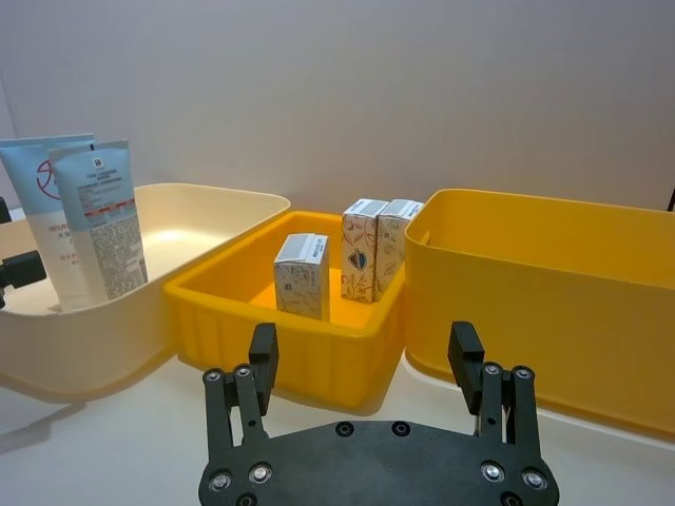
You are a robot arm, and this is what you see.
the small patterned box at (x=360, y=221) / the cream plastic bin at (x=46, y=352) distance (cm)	28.2
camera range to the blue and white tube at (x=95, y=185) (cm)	33.9
